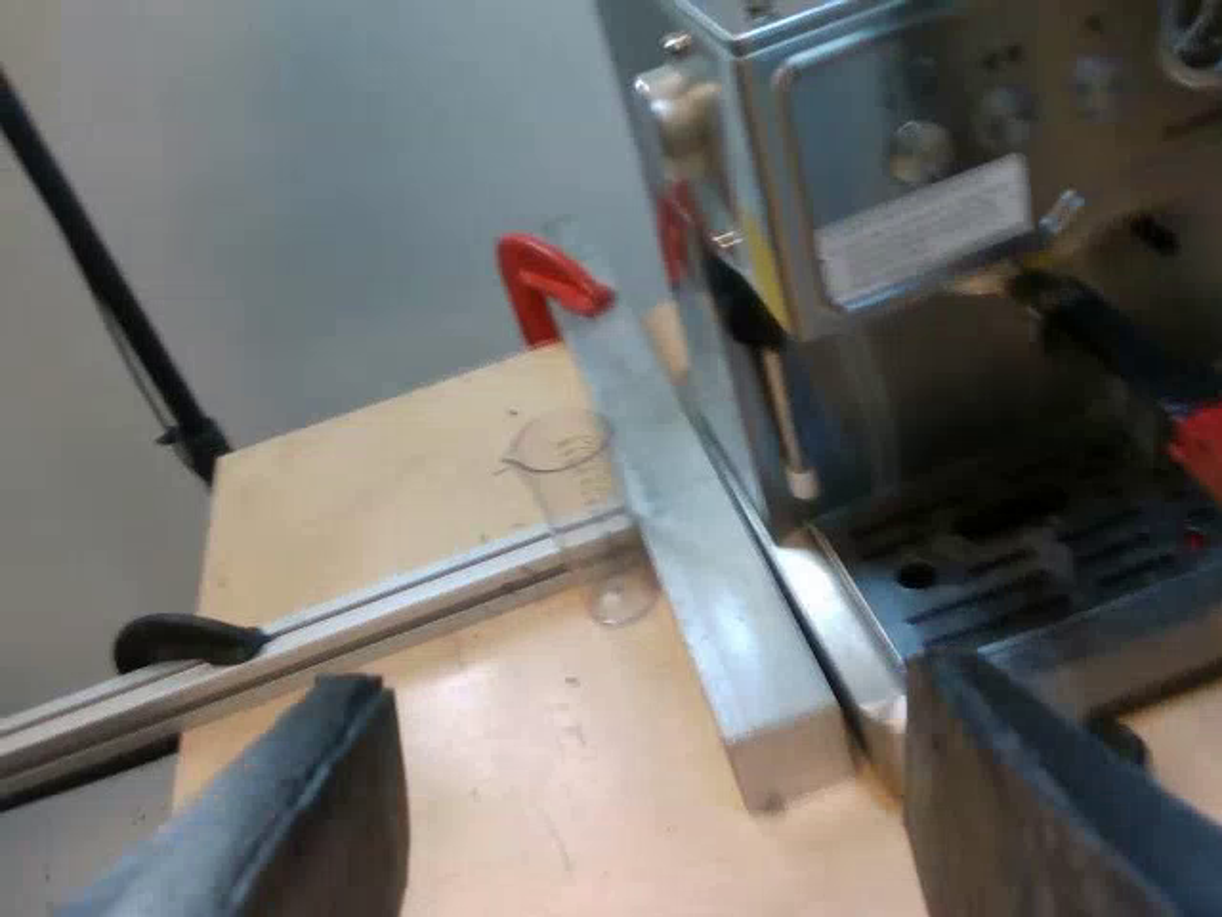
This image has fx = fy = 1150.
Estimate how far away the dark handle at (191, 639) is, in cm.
65.4
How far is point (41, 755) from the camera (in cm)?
64.4
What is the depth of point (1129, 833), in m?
0.082
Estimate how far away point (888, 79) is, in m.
0.335
